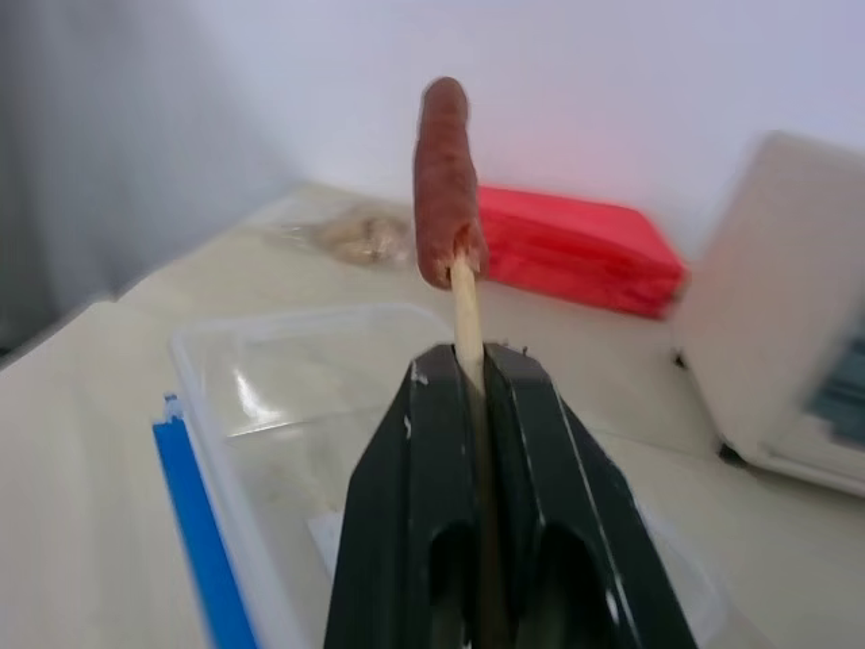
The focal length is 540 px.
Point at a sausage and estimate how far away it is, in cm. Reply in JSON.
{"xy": [449, 230], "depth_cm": 12.0}
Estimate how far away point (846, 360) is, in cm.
27.8
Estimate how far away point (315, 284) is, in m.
0.429
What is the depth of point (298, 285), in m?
0.421
